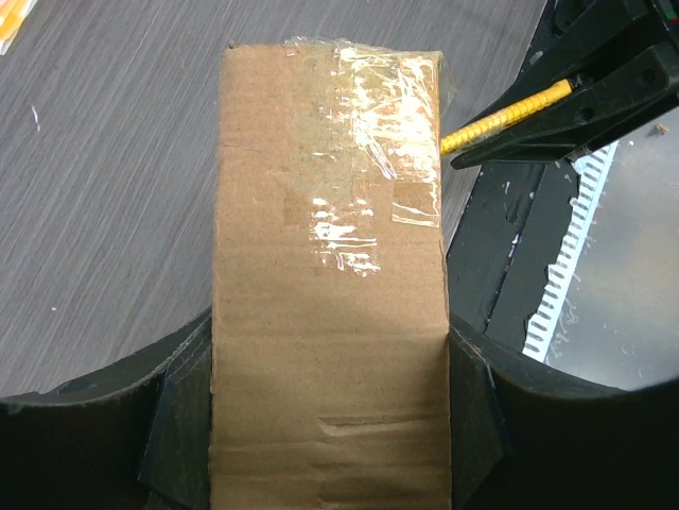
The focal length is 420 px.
hey which is further back, point (x=557, y=24) or point (x=232, y=103)
Point (x=557, y=24)
Judging from the image, how far is point (x=232, y=103) from point (x=265, y=240)?
About 3.8 centimeters
If you measured from the camera, how much farther would point (x=101, y=48) be than point (x=283, y=92)?
About 24.9 centimeters
Point (x=623, y=337) — depth?
About 41.2 centimeters
